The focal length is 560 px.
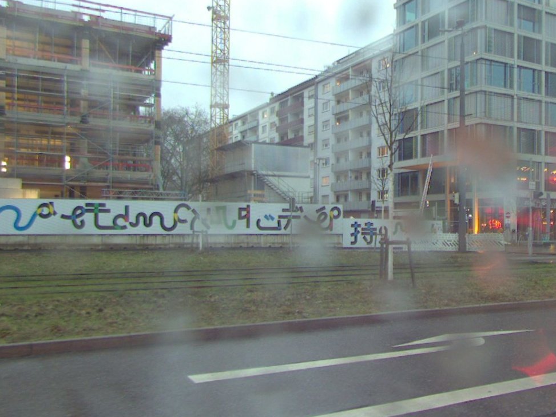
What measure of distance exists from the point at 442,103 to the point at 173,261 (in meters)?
45.8

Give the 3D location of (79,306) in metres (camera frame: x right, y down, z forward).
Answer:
(-3.40, 1.62, 9.99)

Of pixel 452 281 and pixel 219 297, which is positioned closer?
pixel 219 297

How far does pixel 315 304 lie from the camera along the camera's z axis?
913 cm

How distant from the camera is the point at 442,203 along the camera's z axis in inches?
2531

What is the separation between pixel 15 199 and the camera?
112ft

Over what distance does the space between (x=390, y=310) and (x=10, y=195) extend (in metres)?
31.1

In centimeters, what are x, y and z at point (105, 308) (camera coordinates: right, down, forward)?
(-277, 156, 938)

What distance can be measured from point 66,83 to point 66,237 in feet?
39.8

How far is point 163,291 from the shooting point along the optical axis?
483 inches

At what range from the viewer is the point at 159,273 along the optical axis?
15999 mm

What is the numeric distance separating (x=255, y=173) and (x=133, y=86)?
12.8m

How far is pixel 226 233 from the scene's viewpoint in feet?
124

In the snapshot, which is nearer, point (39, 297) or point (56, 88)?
point (39, 297)

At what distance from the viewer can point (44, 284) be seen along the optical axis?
1318 centimetres

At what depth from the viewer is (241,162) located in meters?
54.1

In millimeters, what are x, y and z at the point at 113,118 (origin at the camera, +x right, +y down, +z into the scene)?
(-12444, -6630, 44329)

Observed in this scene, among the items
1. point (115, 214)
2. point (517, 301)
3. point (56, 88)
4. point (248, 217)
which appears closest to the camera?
point (517, 301)

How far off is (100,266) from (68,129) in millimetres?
30517

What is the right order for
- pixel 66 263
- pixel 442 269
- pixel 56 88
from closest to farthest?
pixel 442 269 → pixel 66 263 → pixel 56 88

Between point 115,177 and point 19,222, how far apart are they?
1087 cm

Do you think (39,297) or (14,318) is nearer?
(14,318)

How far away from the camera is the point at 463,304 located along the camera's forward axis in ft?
28.8
